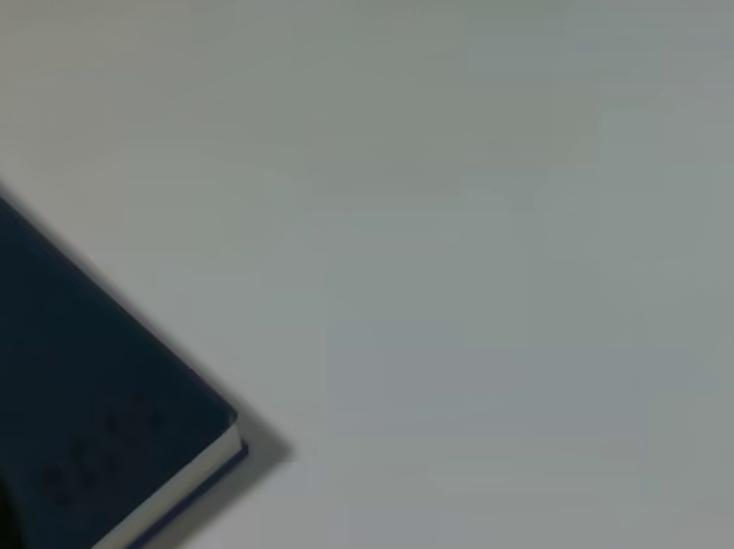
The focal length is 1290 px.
Input: How far does the camera sit from point (658, 196)?
Output: 47.5 centimetres
Input: I'd like the distance from the camera to point (728, 94).
Output: 50.4 centimetres
Input: depth of point (690, 350)
Output: 43.3 centimetres
Input: Please report the distance between the lens and point (319, 429).
Output: 42.9 centimetres
Input: Point (707, 75) is it farther from camera than point (711, 492)?
Output: yes
